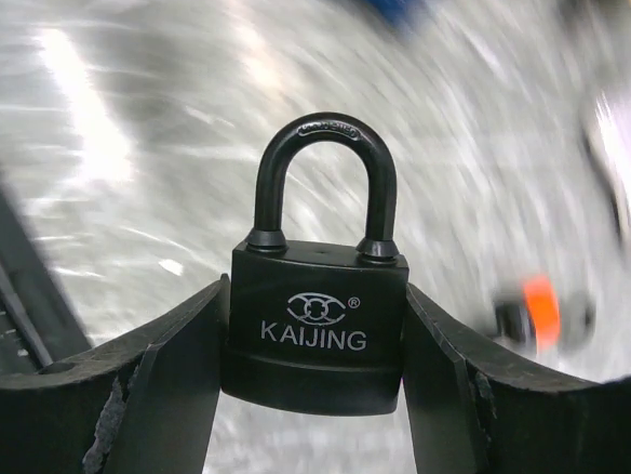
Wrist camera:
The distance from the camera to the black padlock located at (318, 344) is 4.7 in.
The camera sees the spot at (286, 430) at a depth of 12.8 in.
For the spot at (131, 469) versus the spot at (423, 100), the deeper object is the spot at (423, 100).
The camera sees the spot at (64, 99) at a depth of 11.0 in.
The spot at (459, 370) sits 3.0 in from the camera.
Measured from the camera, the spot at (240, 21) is 11.5 in away.
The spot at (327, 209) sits 12.3 in from the camera.
